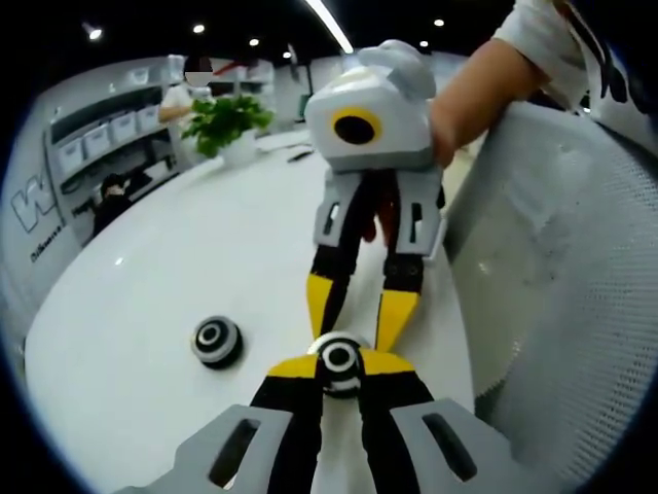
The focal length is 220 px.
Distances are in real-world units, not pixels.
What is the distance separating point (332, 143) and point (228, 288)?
0.559 feet

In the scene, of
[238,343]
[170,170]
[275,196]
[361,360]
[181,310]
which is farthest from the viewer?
[170,170]

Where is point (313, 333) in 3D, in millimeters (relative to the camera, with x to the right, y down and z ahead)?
(-16, 56, 144)

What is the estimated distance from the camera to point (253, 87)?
299.1 centimetres

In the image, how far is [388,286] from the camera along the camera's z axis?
0.12 m

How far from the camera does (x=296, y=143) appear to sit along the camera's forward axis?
92.3 cm

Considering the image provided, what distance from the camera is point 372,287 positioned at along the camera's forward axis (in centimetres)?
18.9

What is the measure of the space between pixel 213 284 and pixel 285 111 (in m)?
5.05

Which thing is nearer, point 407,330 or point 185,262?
point 407,330

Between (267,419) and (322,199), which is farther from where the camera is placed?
(322,199)

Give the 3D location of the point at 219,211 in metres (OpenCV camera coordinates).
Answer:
(-0.227, -0.082, 0.379)

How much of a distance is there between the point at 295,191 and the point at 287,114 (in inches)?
189.31

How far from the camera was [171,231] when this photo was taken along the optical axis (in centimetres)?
34.7

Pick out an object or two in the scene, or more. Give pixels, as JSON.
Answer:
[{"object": "black rubber ring", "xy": [339, 359]}]

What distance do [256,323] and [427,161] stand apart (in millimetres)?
178

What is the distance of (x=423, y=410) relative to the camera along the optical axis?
55 millimetres

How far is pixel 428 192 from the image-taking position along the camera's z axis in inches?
4.98

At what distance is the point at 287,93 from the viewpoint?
12.296 ft
